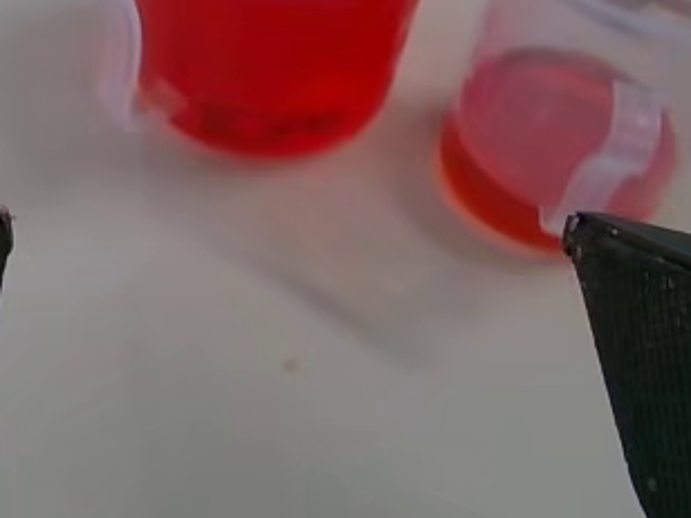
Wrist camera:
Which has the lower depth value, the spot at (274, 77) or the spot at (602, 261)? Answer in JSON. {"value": "spot at (602, 261)"}
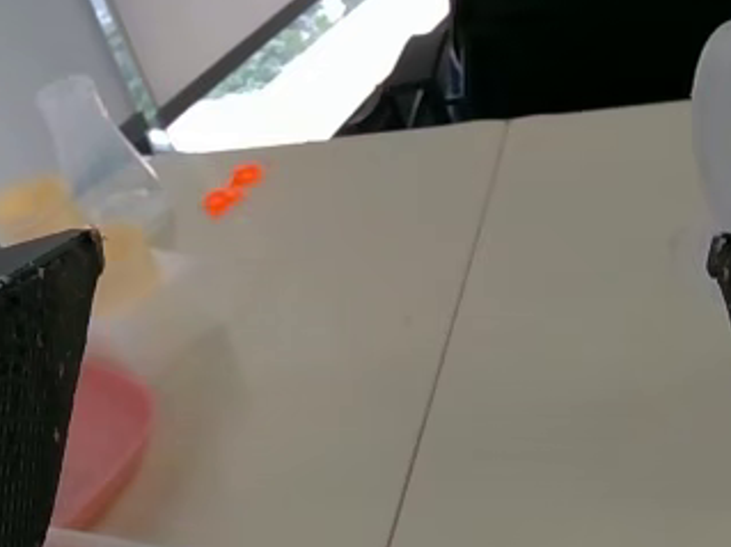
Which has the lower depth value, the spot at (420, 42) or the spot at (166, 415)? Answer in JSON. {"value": "spot at (166, 415)"}
